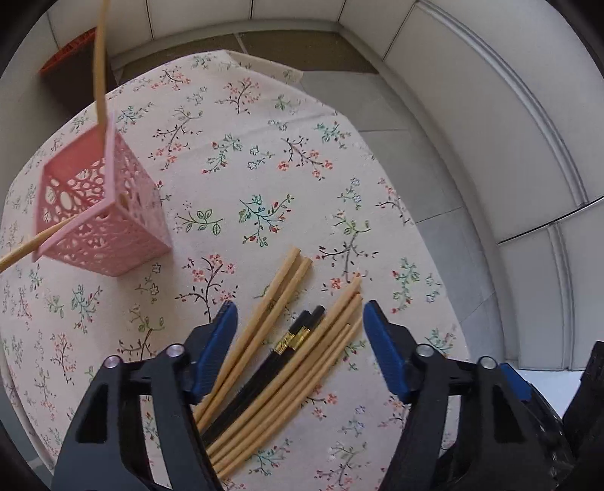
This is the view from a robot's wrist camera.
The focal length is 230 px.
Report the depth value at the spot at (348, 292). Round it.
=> about 19 cm
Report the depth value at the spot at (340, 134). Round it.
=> about 24 cm
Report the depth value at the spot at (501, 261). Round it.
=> about 48 cm
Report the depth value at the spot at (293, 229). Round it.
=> about 20 cm
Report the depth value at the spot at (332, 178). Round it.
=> about 22 cm
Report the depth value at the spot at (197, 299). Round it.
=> about 17 cm
